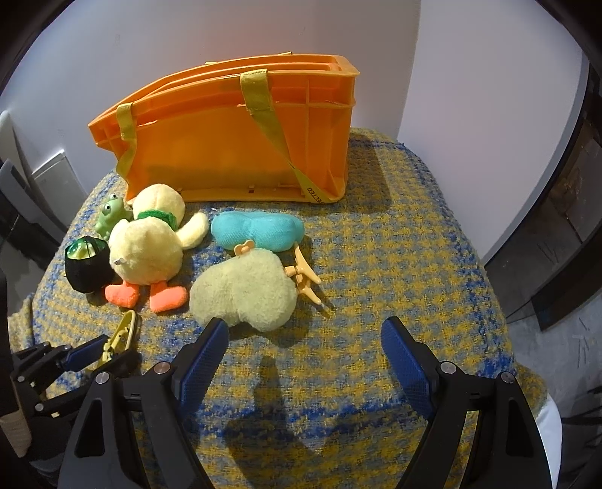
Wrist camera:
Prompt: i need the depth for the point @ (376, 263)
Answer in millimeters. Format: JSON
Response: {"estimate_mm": 197}

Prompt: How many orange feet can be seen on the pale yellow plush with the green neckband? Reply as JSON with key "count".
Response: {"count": 2}

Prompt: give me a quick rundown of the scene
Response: Several soft toys sit in a group on a woven blue and yellow cloth, with a plastic bin behind them. Black gripper jaws with blue pads reach in from the bottom, and the right side of the cloth is mostly clear. The wall behind is plain and pale.

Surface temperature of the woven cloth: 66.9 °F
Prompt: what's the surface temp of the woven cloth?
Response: 66.9 °F

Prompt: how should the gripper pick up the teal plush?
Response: Gentle squeeze around its middle

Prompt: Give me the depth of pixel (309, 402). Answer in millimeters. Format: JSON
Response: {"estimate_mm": 129}

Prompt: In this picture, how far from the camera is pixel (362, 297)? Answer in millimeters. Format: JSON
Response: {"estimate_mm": 177}

